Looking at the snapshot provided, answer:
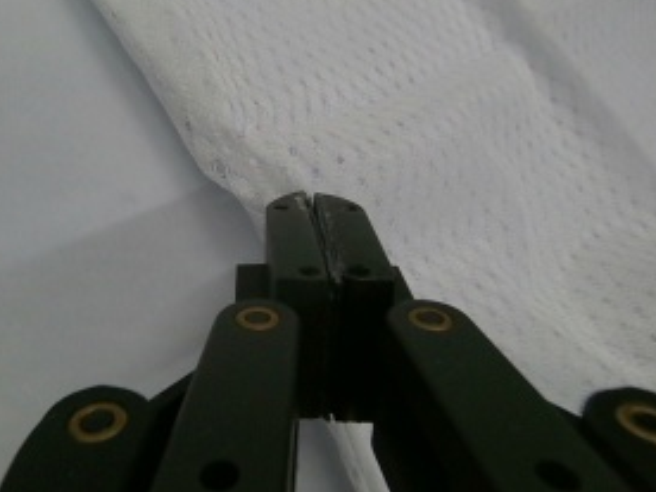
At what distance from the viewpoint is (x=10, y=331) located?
9.5 cm

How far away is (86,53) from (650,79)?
22.1 centimetres

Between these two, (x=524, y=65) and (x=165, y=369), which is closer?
(x=165, y=369)

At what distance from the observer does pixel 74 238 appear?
0.347 ft

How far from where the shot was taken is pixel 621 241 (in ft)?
0.631

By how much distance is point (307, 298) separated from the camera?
0.083 metres

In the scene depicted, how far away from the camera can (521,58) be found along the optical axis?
19.8 cm

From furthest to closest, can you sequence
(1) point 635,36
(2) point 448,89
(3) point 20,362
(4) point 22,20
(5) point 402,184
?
(1) point 635,36, (2) point 448,89, (5) point 402,184, (4) point 22,20, (3) point 20,362

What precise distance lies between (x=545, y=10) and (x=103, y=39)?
0.571ft

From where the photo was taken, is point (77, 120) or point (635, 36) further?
point (635, 36)

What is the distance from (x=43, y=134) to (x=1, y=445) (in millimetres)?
66

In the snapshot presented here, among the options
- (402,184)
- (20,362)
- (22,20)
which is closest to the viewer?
(20,362)

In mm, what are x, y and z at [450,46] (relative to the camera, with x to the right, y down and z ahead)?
(42, -70, 185)

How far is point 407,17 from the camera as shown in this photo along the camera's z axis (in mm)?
181

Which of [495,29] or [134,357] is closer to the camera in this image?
[134,357]

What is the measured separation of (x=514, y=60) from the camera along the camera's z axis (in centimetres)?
19.6

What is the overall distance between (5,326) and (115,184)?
0.127 feet

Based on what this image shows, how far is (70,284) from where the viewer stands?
0.337 ft

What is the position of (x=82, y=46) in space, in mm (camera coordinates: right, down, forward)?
(-61, -50, 120)

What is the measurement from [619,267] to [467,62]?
86 mm

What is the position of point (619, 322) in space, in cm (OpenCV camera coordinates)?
(9.2, 2.4, 17.8)

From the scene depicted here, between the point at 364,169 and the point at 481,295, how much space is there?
0.160 feet

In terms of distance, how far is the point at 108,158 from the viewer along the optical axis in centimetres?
11.5
